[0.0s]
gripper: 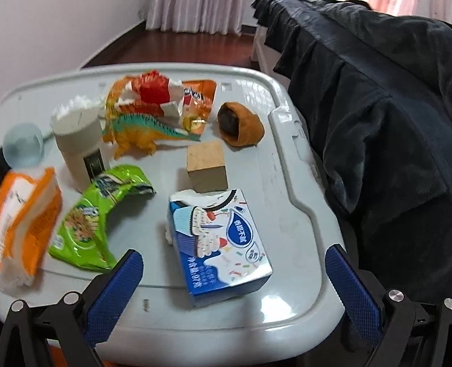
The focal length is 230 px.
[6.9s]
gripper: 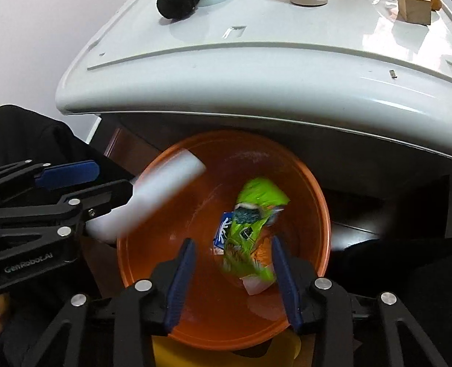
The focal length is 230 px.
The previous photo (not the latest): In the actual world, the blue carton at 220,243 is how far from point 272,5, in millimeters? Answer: 870
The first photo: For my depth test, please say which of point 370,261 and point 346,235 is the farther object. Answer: point 346,235
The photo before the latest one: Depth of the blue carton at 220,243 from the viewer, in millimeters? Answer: 142
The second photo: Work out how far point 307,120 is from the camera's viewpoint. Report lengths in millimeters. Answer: 148
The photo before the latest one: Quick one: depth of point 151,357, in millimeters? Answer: 128
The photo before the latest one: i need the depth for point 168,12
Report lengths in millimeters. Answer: 1443
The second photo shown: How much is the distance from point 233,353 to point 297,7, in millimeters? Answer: 438
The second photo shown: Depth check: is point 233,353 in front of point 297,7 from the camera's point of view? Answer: nope
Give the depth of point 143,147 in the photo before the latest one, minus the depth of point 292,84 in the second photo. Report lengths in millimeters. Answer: 96
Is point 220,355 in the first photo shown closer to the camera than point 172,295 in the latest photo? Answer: nope
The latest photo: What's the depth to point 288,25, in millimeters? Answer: 173
